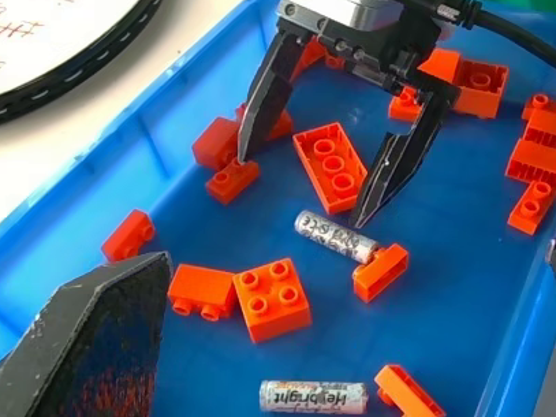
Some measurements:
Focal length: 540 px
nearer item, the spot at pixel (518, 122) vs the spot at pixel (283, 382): the spot at pixel (283, 382)
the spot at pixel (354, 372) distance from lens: 234 mm
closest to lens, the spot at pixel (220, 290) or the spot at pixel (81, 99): the spot at pixel (220, 290)
